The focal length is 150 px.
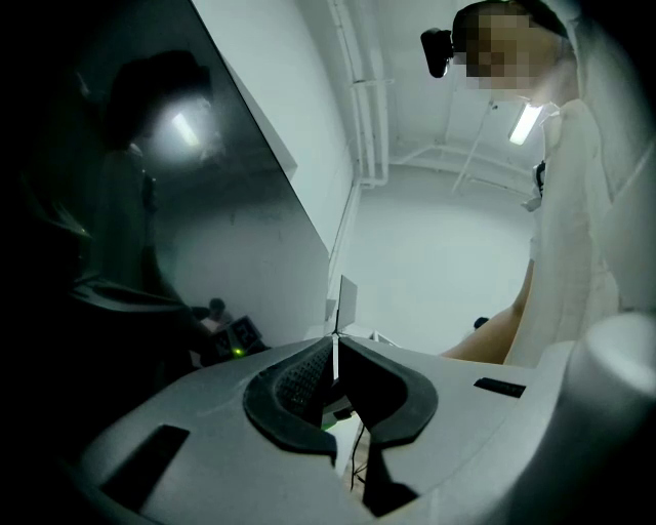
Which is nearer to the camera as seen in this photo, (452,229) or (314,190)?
(314,190)

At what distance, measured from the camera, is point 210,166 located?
75mm

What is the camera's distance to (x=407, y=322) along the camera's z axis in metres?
1.732

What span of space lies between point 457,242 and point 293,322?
244.5 cm

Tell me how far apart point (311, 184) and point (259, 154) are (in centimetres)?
108.2

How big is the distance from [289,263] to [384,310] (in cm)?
189.1

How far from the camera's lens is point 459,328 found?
5.066ft

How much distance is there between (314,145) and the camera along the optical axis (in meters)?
0.997

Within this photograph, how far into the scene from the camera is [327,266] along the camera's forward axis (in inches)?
20.15

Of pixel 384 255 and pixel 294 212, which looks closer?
pixel 294 212

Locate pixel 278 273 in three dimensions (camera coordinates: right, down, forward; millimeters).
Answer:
(-62, 15, 178)

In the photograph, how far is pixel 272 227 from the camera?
15.9 cm

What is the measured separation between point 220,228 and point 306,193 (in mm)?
1088

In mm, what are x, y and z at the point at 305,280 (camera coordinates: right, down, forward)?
(-47, 38, 290)

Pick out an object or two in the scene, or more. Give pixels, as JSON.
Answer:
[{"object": "monitor", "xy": [155, 205]}]

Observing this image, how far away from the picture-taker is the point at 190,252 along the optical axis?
0.229ft

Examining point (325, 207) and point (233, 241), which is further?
point (325, 207)

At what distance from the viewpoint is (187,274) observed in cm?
6.7
